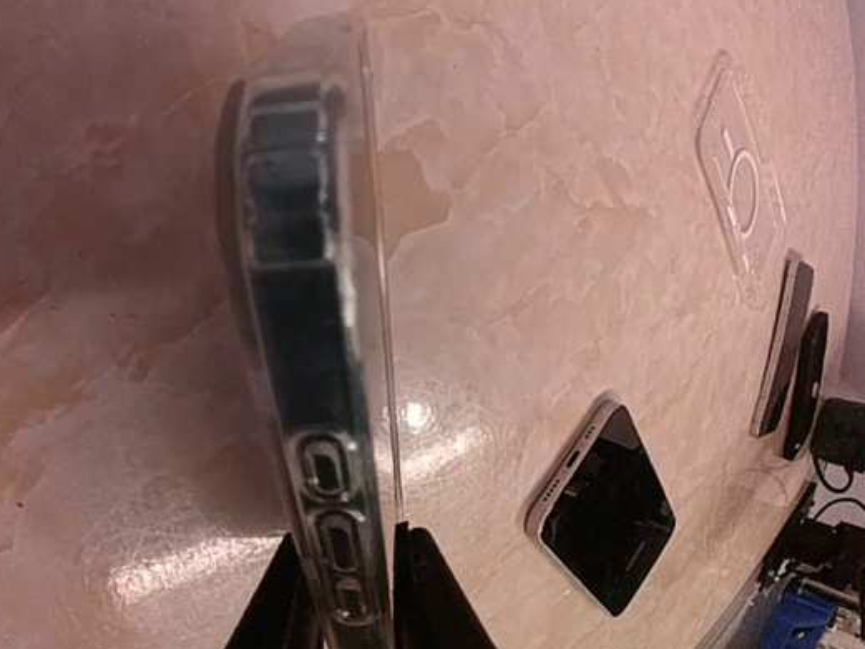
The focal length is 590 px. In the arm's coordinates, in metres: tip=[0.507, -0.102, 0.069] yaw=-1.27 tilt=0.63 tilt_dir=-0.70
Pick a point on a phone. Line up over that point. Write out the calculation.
Phone: at (600, 517)
Spot straight below the gripper: (233, 437)
Error right in the picture ≈ 0.166 m
Error up in the picture ≈ -0.088 m
Picture right, in the arm's axes = (cos(yaw), sin(yaw)) = (cos(-1.27), sin(-1.27)) = (0.296, -0.955)
Picture up, in the arm's axes = (-sin(yaw), cos(yaw)) = (0.955, 0.296)
Move = error right · picture right + error up · picture up = 0.166 · (0.296, -0.955) + (-0.088) · (0.955, 0.296) = (-0.035, -0.185) m
New position = tip + move = (0.507, -0.102) + (-0.035, -0.185) = (0.472, -0.287) m
Length of the move = √((-0.035)² + (-0.185)²) = 0.188 m
Already lined up (within 0.02 m)? 0.188 ≥ 0.02, so no
